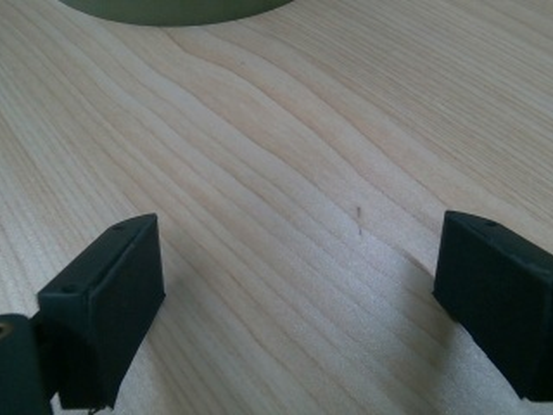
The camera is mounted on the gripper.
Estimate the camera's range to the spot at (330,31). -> roughly 15.7 centimetres
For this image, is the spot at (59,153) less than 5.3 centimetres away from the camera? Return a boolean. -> false
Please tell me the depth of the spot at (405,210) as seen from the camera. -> roughly 11.7 centimetres
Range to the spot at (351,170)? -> roughly 12.4 centimetres
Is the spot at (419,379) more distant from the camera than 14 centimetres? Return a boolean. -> false
